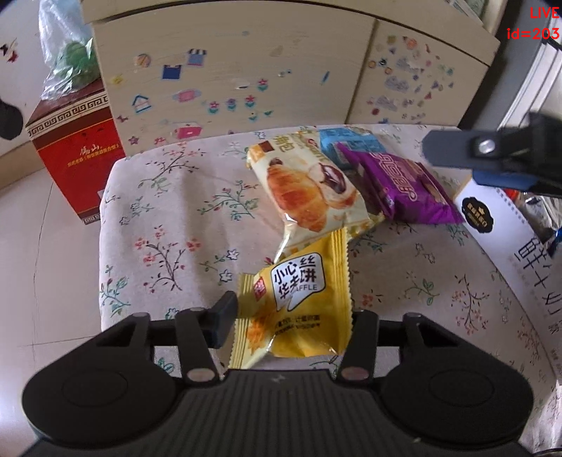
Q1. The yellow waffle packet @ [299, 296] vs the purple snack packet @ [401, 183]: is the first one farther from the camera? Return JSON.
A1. {"result": false}

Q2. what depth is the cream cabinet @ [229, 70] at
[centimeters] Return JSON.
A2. {"result_cm": 20.8}

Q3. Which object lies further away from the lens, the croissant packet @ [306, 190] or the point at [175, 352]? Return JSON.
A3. {"result": "croissant packet @ [306, 190]"}

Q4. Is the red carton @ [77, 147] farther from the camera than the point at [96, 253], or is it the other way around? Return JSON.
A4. {"result": "point at [96, 253]"}

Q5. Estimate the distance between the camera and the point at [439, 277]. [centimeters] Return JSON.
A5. {"result_cm": 19.1}

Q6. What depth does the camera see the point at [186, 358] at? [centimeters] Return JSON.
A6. {"result_cm": 6.8}

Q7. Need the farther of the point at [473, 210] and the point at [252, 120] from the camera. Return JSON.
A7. {"result": "point at [252, 120]"}

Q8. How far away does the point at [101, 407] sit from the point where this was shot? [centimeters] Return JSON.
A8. {"result_cm": 4.1}

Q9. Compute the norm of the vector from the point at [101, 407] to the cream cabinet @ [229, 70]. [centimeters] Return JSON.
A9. {"result_cm": 25.7}

